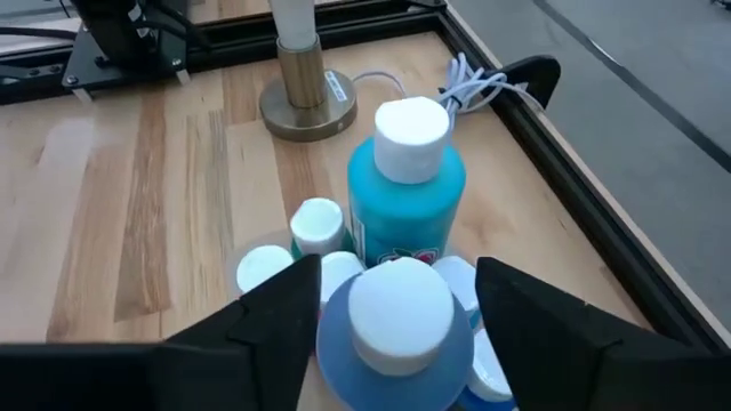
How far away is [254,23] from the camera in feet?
1.512

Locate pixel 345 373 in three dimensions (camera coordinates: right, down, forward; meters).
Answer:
(-0.006, 0.049, 0.110)

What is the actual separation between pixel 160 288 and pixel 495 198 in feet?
0.903

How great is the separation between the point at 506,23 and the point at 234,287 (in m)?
2.261

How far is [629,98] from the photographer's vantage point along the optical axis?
5.456ft

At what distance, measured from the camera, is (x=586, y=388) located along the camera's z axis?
6.1 cm

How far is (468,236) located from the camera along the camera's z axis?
0.973ft

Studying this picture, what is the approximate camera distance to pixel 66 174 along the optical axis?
0.344 meters

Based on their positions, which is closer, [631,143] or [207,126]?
[207,126]

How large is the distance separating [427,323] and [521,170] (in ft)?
0.924

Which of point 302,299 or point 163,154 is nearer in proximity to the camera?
point 302,299

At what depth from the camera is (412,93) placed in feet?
1.323

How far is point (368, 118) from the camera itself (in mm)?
381

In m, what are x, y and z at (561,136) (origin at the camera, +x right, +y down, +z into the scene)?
(0.181, -0.066, 0.344)

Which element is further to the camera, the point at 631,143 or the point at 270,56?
the point at 631,143

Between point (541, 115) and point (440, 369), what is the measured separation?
1.093 feet

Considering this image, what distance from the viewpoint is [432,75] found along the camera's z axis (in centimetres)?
42.1

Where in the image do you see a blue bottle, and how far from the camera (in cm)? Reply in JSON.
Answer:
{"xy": [393, 336], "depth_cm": 9.2}
